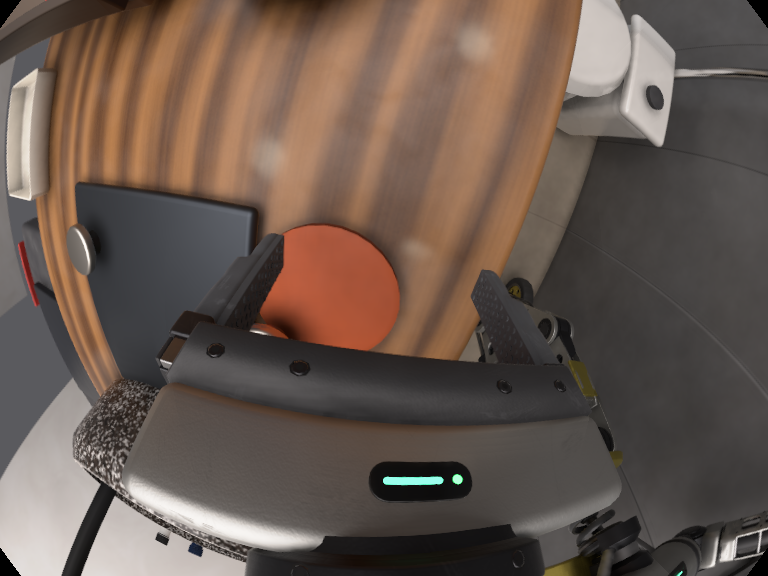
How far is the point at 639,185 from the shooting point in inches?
25.18

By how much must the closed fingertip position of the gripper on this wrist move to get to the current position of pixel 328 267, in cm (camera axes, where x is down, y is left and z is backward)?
(-0.2, 3.7, -3.0)

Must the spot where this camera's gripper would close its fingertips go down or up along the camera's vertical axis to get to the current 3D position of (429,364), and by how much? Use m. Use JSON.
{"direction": "down", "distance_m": 0.031}

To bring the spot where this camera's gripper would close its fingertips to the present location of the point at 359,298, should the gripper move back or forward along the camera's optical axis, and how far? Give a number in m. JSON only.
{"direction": "forward", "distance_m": 0.040}

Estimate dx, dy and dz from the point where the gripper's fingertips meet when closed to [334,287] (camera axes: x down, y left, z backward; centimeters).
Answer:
(1.1, 3.4, -3.7)

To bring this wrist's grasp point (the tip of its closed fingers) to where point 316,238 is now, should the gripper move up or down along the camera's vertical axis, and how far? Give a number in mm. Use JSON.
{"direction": "up", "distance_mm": 20}

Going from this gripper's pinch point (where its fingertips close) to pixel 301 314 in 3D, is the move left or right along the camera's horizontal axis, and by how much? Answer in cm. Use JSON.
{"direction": "left", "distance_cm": 6.1}

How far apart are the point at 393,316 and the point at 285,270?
83mm

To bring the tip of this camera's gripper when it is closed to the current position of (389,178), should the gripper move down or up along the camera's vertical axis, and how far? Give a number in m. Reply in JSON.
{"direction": "up", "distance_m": 0.056}

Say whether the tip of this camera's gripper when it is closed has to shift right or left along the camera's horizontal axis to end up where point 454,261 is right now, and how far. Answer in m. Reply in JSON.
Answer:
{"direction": "right", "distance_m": 0.049}

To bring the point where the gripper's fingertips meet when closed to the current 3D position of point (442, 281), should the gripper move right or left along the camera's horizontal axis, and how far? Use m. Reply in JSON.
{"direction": "right", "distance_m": 0.042}

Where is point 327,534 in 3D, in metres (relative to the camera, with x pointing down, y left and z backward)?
(0.037, 0.009, -0.030)

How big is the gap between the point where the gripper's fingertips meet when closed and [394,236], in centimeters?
3.8

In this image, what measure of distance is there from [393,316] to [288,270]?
8.1 centimetres

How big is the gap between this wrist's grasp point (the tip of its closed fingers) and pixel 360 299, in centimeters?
4.8

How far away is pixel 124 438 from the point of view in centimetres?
18.4

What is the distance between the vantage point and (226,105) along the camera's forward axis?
13.8 centimetres

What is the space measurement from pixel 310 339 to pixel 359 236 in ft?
0.301

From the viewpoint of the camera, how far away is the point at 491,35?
0.377ft

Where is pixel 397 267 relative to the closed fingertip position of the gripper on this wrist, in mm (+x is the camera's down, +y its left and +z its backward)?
(-2, -9, -40)
